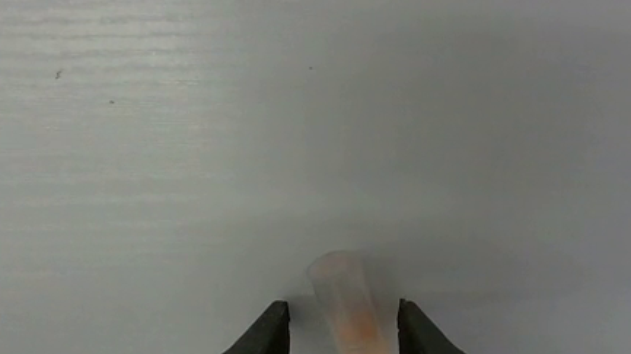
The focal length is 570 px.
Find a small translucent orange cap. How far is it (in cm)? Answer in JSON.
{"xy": [337, 274], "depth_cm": 14.5}
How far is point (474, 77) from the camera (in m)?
0.123
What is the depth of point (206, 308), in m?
0.148
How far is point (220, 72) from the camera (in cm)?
12.0
